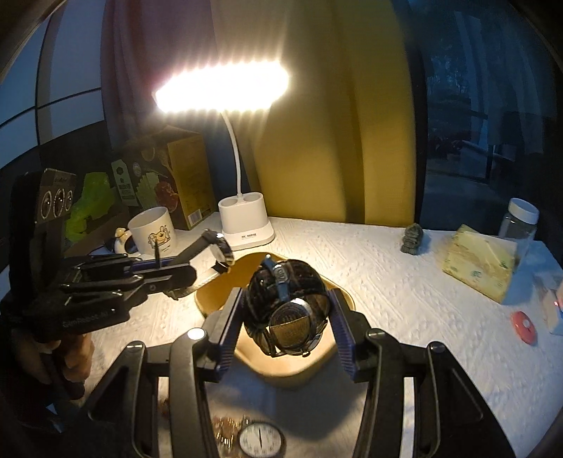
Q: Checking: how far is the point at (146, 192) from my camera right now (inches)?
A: 18.5 inches.
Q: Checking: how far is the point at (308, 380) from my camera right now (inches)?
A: 6.7 inches.
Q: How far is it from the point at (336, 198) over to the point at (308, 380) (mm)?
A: 341 millimetres.
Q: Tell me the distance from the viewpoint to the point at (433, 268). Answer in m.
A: 0.275 metres.
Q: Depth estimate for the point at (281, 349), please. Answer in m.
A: 0.097 metres.
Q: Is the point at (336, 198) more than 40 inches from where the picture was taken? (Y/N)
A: N.
